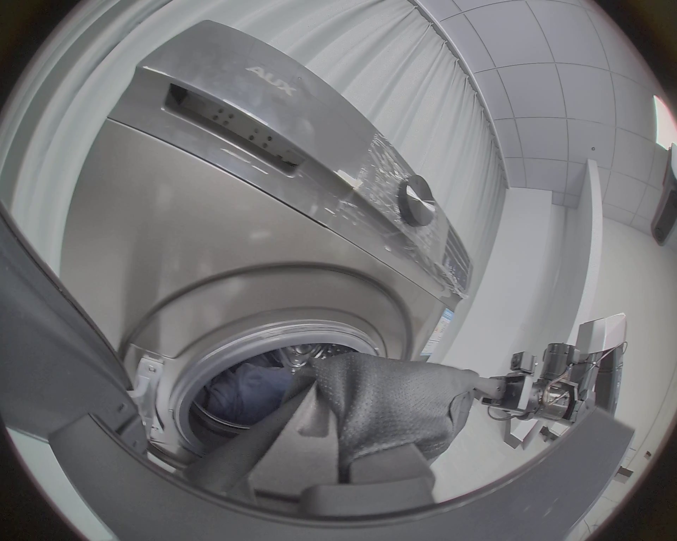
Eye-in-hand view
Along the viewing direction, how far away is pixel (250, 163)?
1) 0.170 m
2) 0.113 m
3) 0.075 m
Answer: 2)
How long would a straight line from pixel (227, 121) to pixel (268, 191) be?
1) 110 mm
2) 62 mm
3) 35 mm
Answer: 2)
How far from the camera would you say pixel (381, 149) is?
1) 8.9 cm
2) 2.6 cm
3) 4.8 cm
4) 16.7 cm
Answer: 4)
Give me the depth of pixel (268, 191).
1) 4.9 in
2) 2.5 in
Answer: 1)
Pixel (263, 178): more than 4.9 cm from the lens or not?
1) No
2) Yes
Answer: 2)
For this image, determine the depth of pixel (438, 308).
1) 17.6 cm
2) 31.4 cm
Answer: 2)
